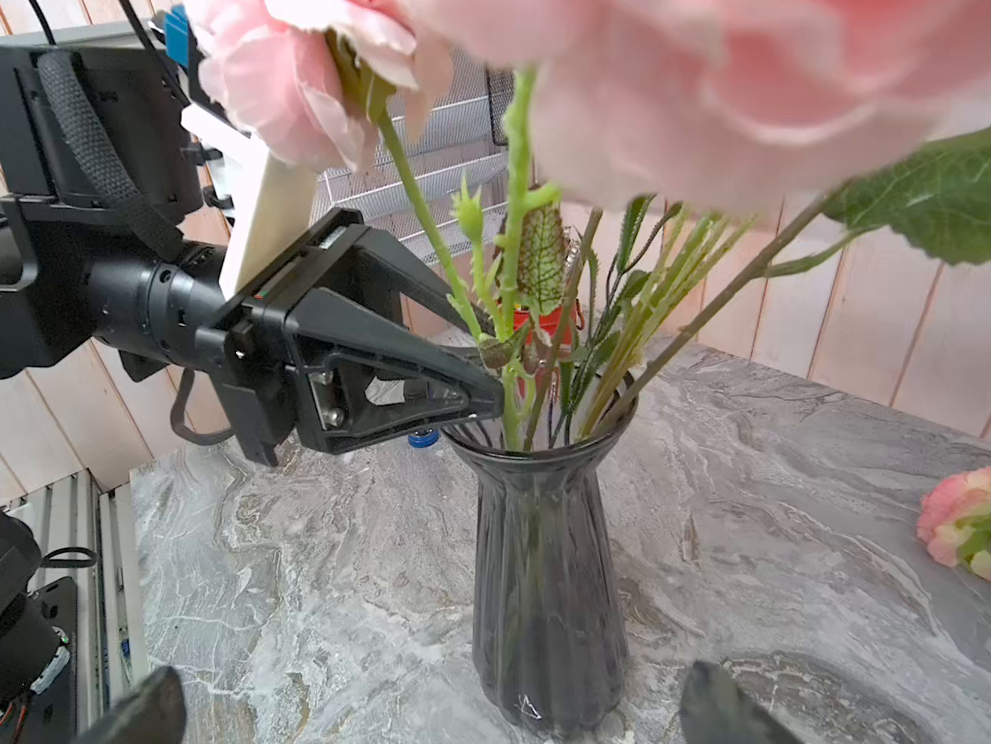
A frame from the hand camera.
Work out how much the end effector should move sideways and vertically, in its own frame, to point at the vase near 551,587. The gripper should go 60 mm to the right and 117 mm down.
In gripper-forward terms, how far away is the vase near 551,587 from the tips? Approx. 142 mm.
